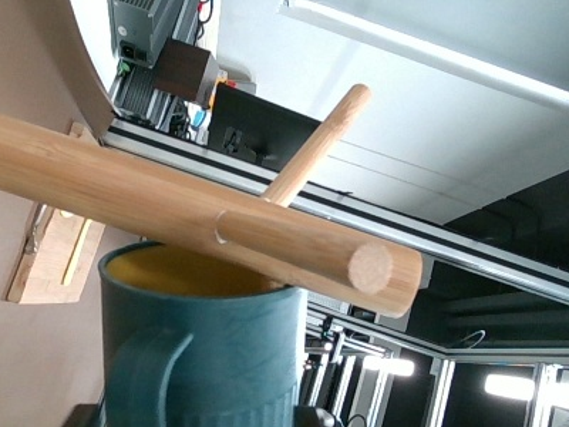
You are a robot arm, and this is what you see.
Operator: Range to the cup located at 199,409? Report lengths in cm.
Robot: 15.1 cm
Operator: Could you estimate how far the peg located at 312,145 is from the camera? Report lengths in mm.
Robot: 215 mm
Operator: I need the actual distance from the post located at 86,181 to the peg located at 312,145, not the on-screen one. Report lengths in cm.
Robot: 8.7 cm
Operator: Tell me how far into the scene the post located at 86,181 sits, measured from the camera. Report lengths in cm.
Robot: 17.0 cm
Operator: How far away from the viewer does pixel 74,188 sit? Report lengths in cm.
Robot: 17.0 cm
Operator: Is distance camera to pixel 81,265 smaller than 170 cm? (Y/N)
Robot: Y
